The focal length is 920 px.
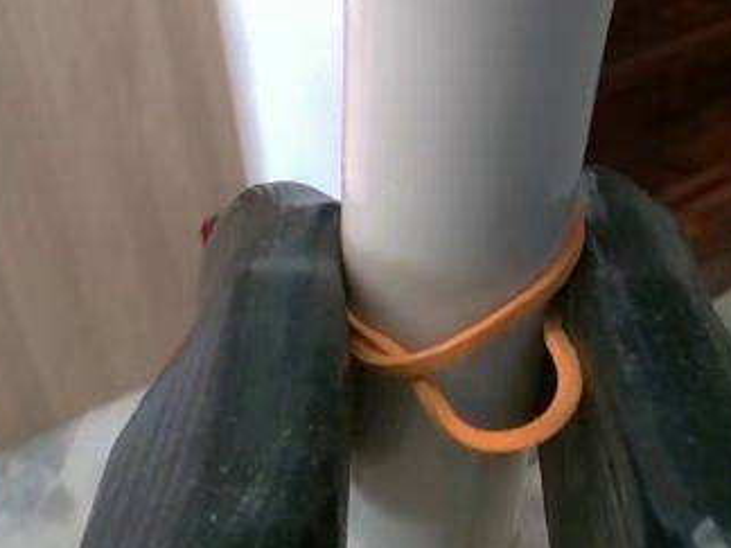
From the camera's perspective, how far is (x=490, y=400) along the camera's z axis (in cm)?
8.1

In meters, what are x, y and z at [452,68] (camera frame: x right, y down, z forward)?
(0.006, -0.015, 0.065)

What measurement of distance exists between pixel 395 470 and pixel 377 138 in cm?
3.4

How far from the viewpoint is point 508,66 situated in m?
0.064

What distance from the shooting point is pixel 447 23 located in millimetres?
63

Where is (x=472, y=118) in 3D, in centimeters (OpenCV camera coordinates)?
(0.8, -1.1, 6.6)

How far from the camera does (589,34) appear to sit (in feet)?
0.221

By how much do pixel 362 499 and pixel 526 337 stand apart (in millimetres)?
27

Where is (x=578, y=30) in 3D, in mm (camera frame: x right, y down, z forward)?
(16, -18, 66)

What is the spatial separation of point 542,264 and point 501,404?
14 millimetres

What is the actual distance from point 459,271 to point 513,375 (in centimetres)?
1.2

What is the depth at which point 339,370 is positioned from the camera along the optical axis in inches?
2.67

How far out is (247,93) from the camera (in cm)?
116.3

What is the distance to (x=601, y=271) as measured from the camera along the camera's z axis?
74 millimetres

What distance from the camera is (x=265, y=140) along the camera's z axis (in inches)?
45.95

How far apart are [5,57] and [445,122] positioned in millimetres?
1081

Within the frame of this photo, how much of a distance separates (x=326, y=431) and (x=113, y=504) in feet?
0.050

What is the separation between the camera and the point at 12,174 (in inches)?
43.67
